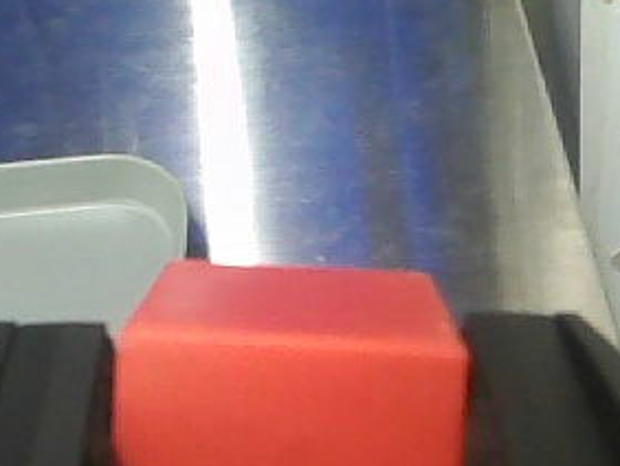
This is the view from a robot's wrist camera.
| the spot at column 350, row 328 depth (from camera) | 10.7 centimetres |
| the spot at column 113, row 163 camera distance | 38.2 centimetres |
| the red block at column 289, row 442 vs the spot at column 117, row 258 closest | the red block at column 289, row 442 |
